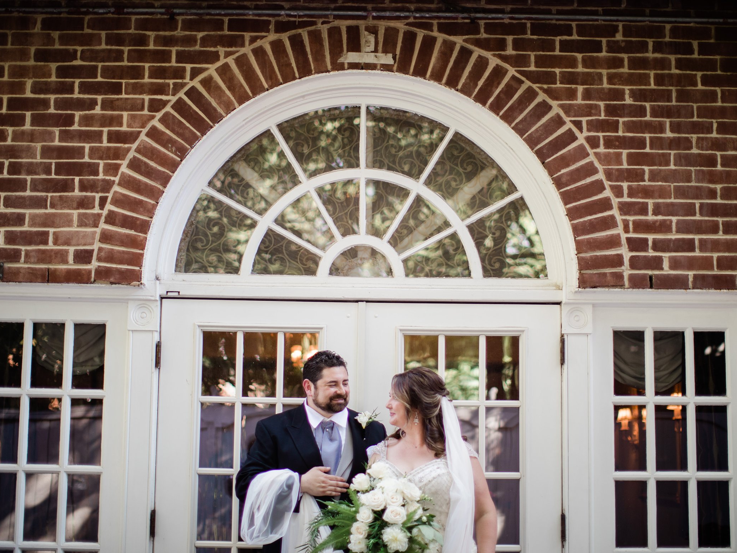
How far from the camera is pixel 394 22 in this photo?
3.72 meters

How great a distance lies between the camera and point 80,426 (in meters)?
3.66

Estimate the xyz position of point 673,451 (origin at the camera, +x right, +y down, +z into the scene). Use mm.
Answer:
(1747, 1004, 3668)

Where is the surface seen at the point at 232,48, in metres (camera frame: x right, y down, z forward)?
(-0.78, -1.30, 3.71)

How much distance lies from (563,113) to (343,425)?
7.04ft

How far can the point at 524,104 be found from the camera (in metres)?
3.69

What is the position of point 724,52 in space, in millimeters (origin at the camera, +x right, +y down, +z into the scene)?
(2078, -1307, 3729)

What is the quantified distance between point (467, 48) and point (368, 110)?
2.20 ft

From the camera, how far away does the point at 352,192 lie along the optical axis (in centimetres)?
386

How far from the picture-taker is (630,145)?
12.0 ft

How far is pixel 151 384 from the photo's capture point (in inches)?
142

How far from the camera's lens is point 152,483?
359 centimetres

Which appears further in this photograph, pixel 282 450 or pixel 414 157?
pixel 414 157

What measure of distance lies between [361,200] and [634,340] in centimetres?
179

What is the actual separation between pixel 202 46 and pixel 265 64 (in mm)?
381

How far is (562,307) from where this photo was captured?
3689 mm

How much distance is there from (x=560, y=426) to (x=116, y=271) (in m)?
2.63

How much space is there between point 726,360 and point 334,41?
115 inches

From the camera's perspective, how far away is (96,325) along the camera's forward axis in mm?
3712
